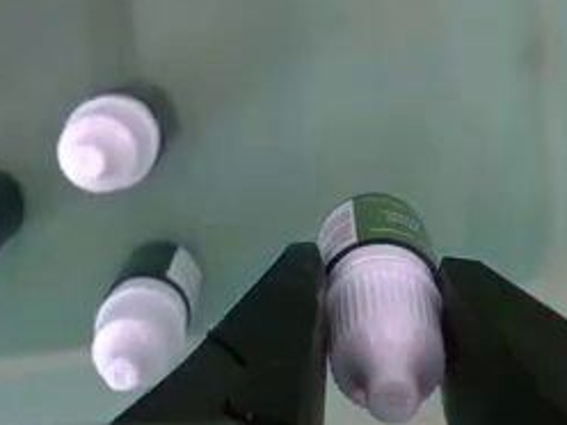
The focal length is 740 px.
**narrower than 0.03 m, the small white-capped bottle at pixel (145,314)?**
Yes

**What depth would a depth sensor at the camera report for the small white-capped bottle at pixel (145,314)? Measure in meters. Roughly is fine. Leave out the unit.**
0.14

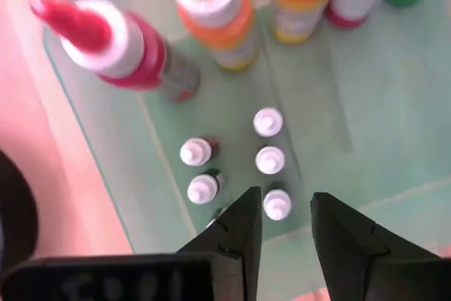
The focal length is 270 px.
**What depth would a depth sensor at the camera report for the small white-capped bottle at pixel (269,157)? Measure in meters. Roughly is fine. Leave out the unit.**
0.16

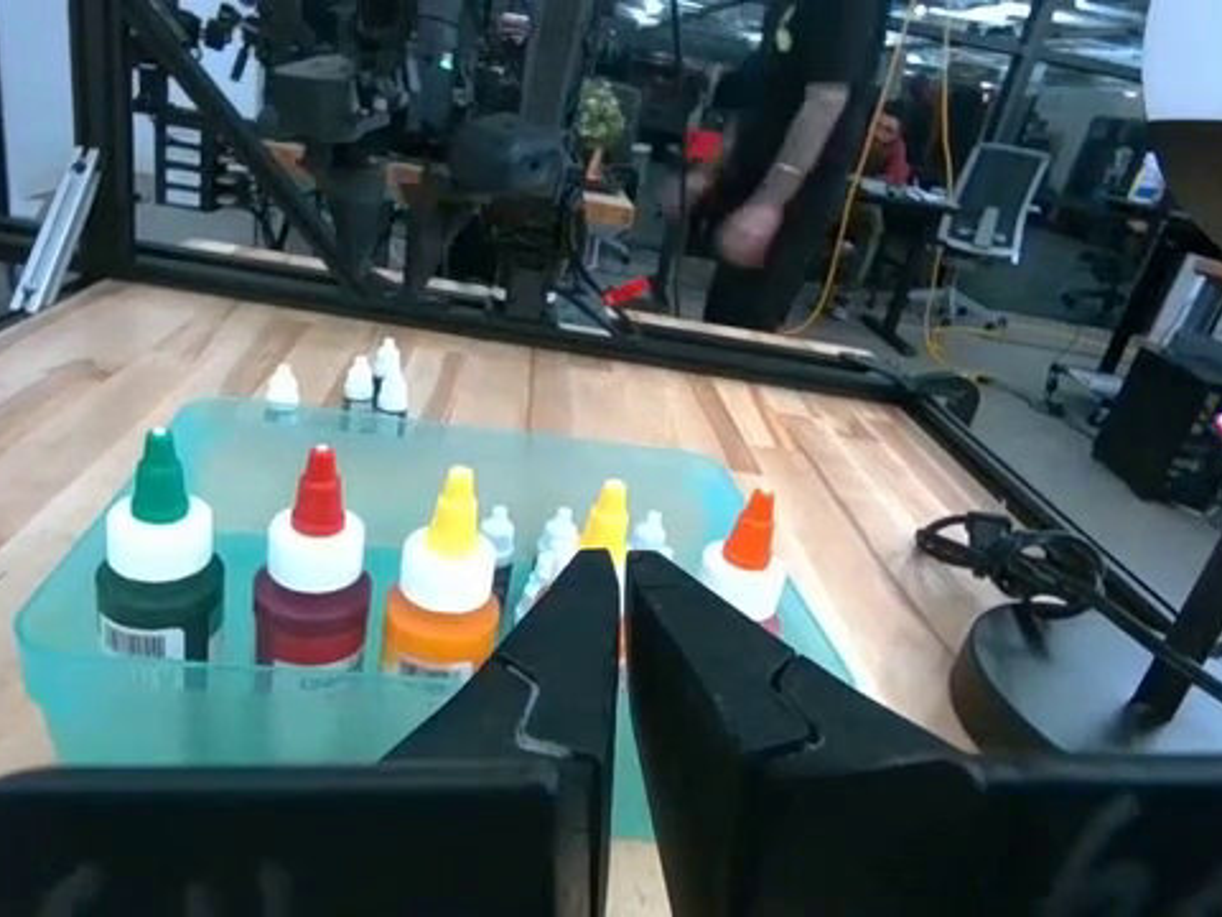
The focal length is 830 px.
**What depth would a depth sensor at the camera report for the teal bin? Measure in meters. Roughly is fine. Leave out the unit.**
0.22

